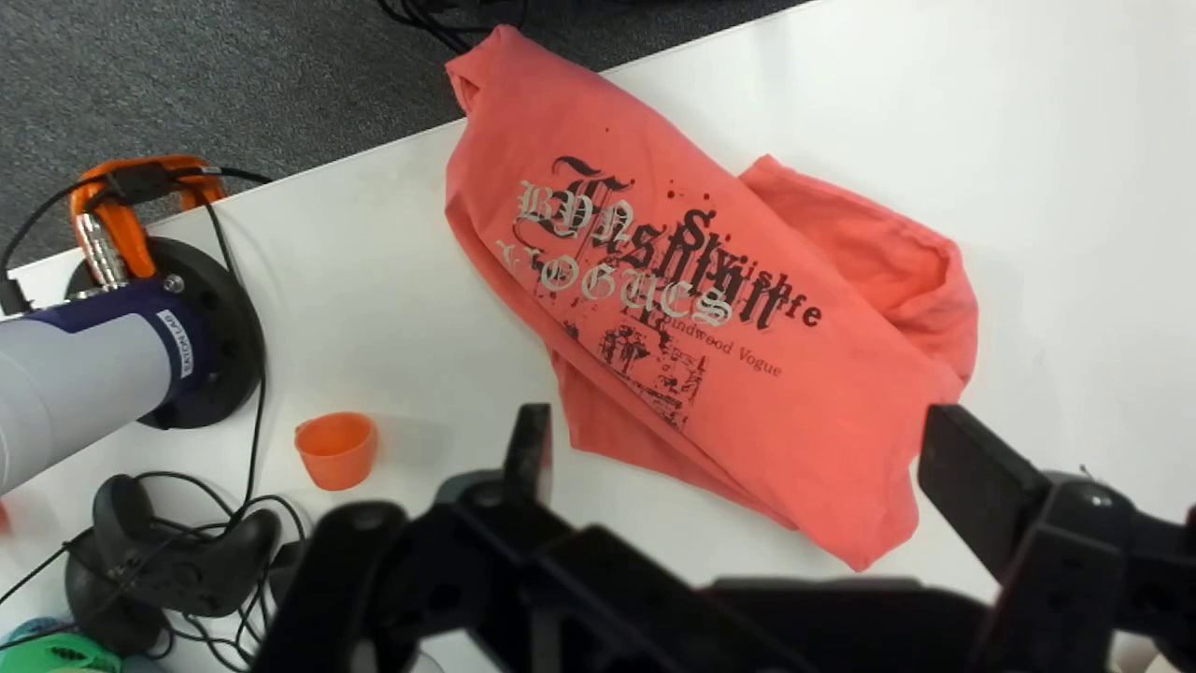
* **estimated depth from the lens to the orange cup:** 54.0 centimetres
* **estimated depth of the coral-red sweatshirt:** 45.8 centimetres
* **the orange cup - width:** 5.9 centimetres
